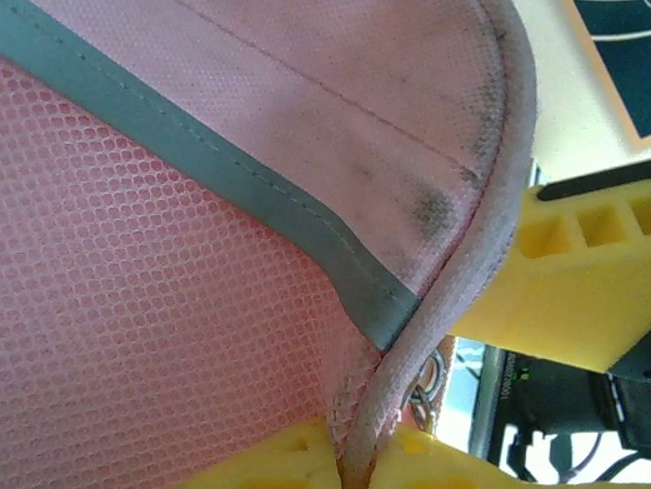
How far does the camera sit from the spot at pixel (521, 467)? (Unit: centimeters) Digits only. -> 37.5
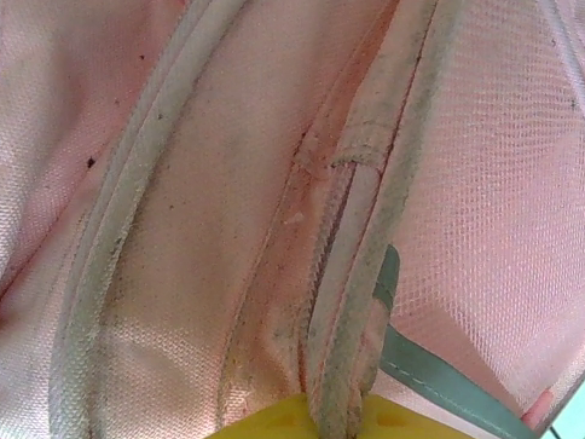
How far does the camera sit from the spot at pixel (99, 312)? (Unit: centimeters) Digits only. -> 13.0
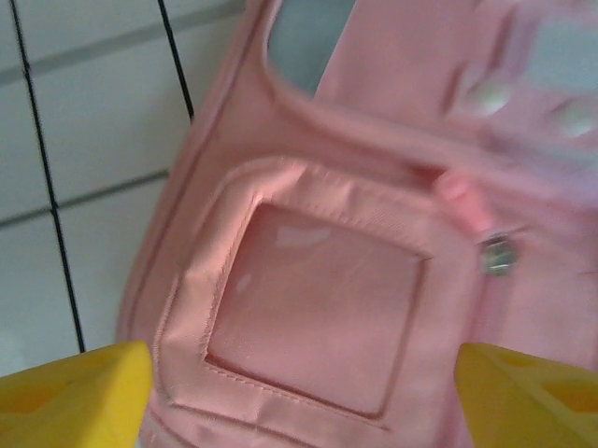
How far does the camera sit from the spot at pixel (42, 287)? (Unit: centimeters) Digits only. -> 22.4
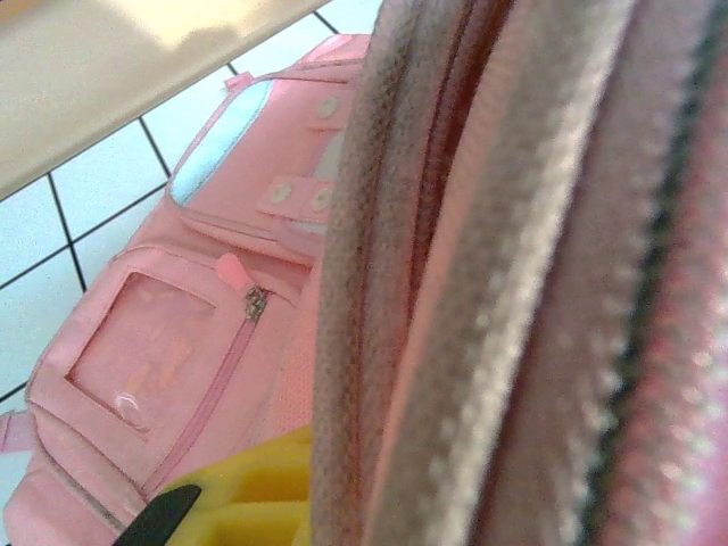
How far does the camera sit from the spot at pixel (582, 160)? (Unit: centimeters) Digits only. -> 5.3
